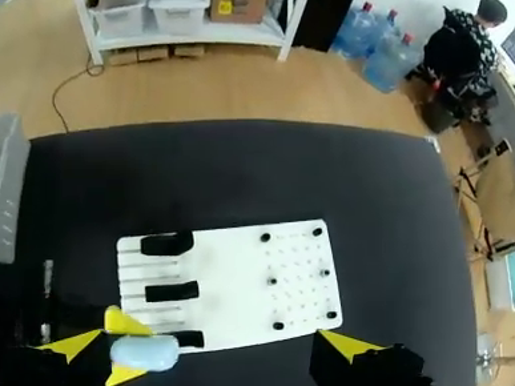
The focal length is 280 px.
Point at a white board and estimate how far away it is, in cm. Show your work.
Position in the image: (258, 281)
Edge pixels: (224, 229), (235, 346)
Apparent span = sqrt((235 - 224)^2 + (346 - 229)^2) = 118 px
True span: about 15.5 cm
Distance from the camera = focal length * true span / apparent span = 280 * 15.5 / 118 = 36.8 cm
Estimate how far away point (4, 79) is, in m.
1.34
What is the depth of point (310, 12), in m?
1.25
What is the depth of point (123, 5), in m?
1.04
